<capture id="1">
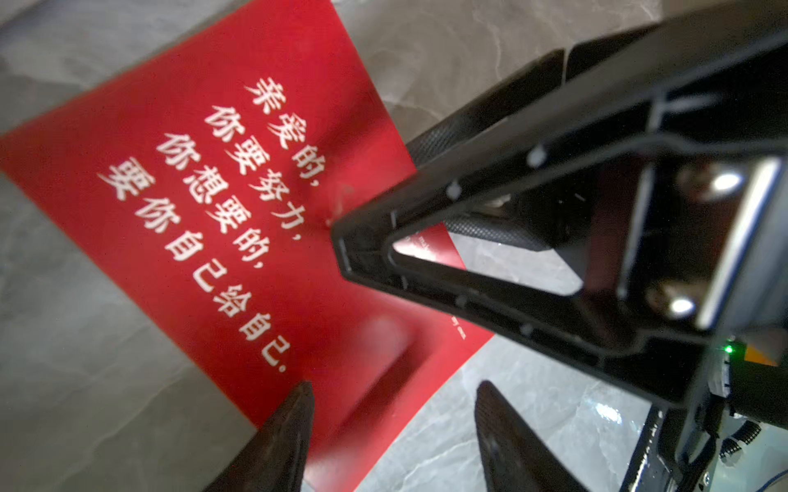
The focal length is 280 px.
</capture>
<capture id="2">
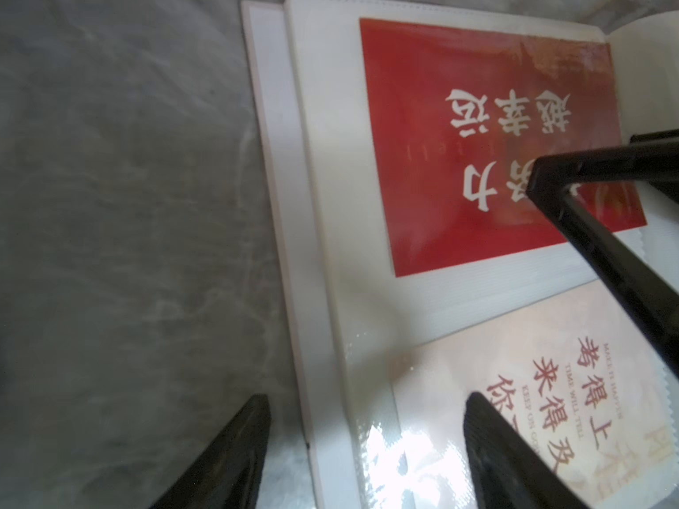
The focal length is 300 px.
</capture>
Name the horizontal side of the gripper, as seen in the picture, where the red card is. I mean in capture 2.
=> right
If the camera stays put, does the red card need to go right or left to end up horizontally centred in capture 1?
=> right
